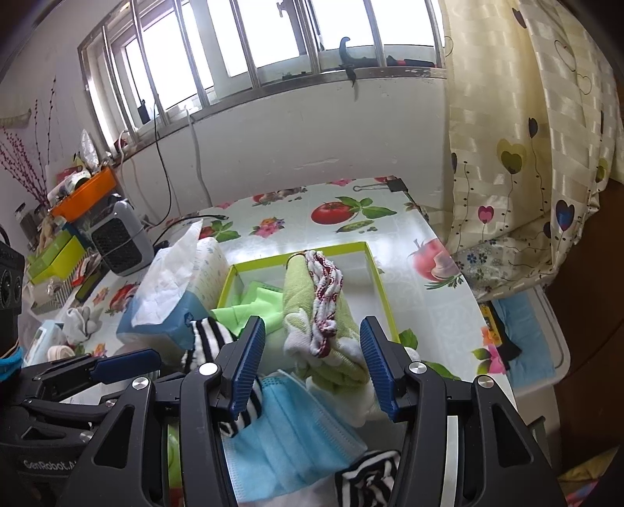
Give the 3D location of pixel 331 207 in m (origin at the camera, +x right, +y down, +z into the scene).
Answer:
(0.034, -0.088, 0.381)

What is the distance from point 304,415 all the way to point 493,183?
546 millimetres

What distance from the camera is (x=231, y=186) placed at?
1.921 ft

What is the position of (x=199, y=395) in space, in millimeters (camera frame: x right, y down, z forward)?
(-35, 42, 61)

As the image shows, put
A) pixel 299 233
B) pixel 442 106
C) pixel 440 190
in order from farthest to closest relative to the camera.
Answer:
pixel 440 190
pixel 442 106
pixel 299 233

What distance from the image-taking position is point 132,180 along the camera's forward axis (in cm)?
59.0

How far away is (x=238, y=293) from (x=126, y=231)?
257mm

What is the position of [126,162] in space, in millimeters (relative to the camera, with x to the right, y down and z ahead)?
(-582, -317, 546)

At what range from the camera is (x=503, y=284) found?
411 mm

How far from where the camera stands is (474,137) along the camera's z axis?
0.351 m

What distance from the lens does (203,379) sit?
0.068 meters

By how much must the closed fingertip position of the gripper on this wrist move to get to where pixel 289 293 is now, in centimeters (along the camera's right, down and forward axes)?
(-1.3, -1.8, 0.8)

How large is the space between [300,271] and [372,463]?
12.9 centimetres

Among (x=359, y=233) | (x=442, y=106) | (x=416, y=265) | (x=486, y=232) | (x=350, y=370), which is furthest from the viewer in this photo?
(x=486, y=232)

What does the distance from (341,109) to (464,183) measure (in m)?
0.310

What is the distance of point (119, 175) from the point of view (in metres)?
0.576

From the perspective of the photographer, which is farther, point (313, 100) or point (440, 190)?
point (440, 190)

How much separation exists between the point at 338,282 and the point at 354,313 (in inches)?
3.72

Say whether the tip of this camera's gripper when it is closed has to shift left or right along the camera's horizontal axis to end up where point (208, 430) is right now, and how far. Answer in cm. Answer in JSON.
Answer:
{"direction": "left", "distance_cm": 2.8}

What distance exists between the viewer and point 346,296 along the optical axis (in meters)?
0.236

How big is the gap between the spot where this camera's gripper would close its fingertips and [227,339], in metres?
0.059

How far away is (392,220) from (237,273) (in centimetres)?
21.9

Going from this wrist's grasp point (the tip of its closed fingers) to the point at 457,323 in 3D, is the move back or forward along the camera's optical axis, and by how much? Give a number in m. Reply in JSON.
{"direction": "forward", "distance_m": 0.049}

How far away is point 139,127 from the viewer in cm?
50.4

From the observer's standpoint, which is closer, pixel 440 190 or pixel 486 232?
pixel 486 232

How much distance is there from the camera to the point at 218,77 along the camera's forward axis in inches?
17.85
